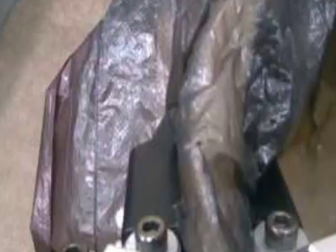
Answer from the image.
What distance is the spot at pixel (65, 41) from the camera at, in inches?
Estimated at 27 in.

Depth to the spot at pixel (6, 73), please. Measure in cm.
It's about 65 cm away.

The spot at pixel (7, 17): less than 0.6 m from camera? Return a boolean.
false

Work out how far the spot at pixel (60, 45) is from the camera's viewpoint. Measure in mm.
688 mm, roughly.

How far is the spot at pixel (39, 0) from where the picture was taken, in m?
The depth is 0.77 m.

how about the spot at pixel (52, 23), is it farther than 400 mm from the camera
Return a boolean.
true

